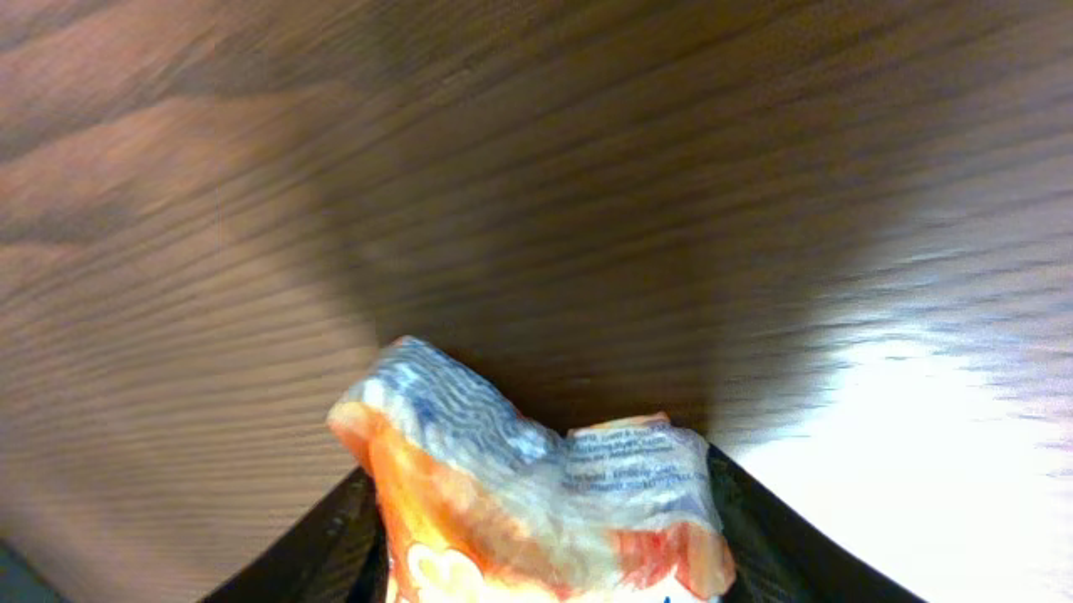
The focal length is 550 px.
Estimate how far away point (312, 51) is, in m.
0.077
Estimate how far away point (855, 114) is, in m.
0.062
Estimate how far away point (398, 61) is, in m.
0.074
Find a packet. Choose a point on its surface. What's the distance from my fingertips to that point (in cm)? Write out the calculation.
Where the fingertips would meet: at (530, 498), depth ≈ 9.5 cm
Packet: at (539, 518), depth ≈ 8.1 cm
Forward = object depth - fingertip depth = 8.1 - 9.5 = -1.4 cm
Right of the fingertips ≈ 0.1 cm
Down from the fingertips ≈ -0.2 cm
Distance = sqrt(forward^2 + right^2 + down^2) = sqrt((-1.4)^2 + 0.1^2 + (-0.2)^2) = 1.4 cm
